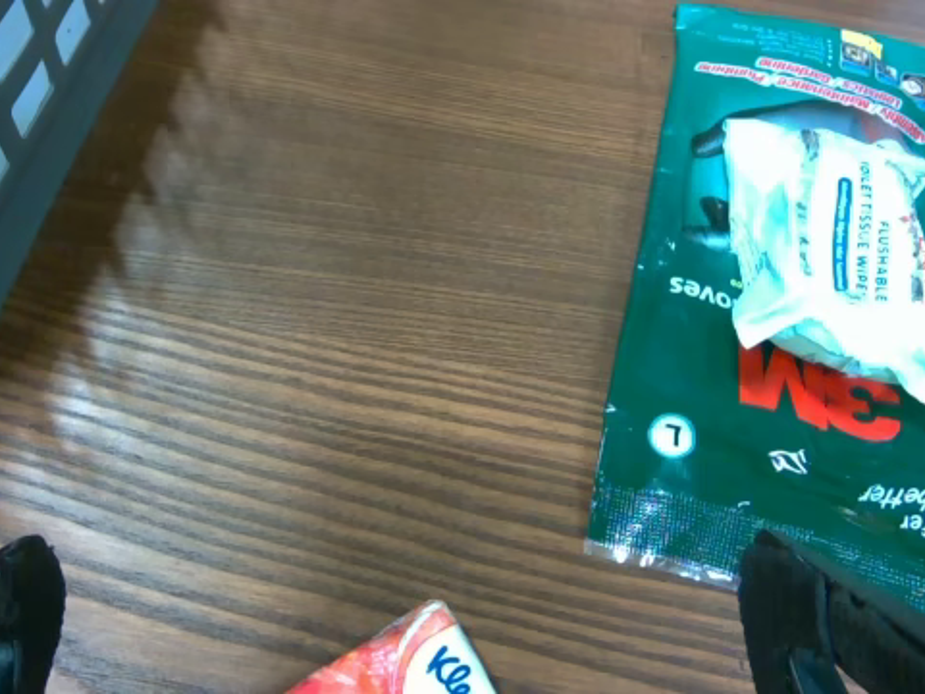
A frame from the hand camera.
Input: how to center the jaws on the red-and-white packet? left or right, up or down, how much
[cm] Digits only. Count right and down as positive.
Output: (0, 8)
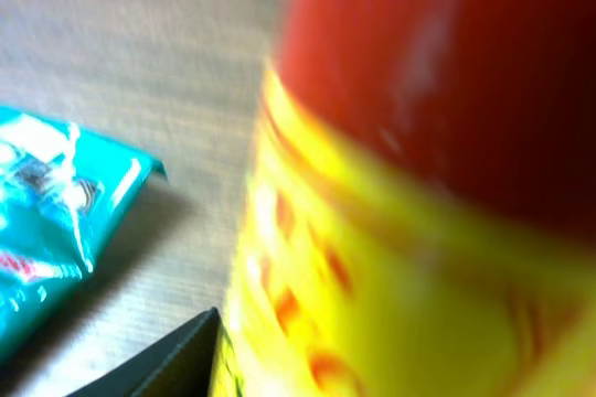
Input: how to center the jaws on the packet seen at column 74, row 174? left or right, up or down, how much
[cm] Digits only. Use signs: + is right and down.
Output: (-11, -2)
